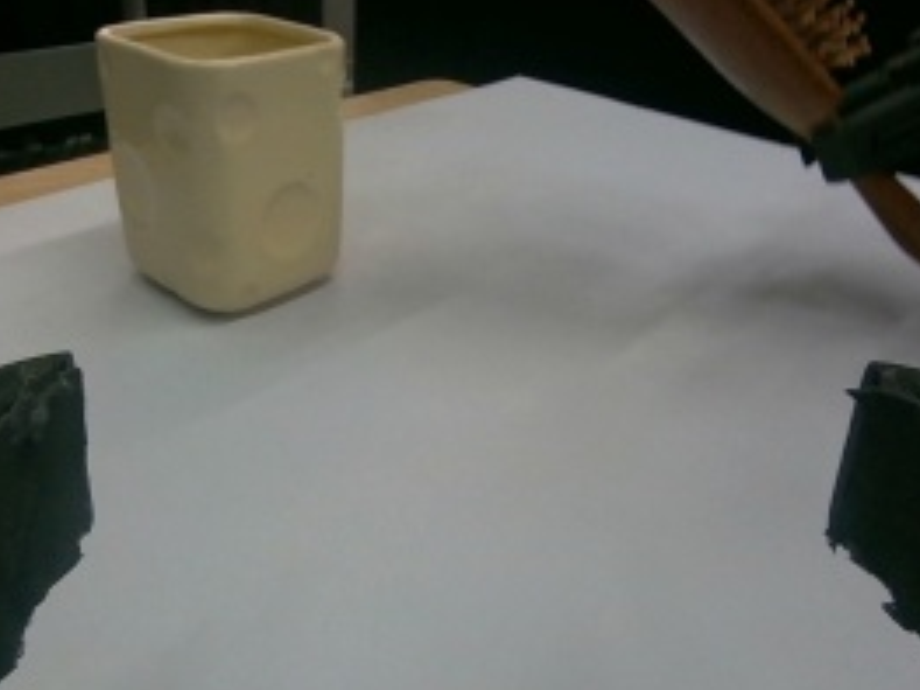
width (the cup) = 97 mm
the cup major axis length = 140 mm
depth reading for the brush = 284 mm
the cup range from camera = 291 mm
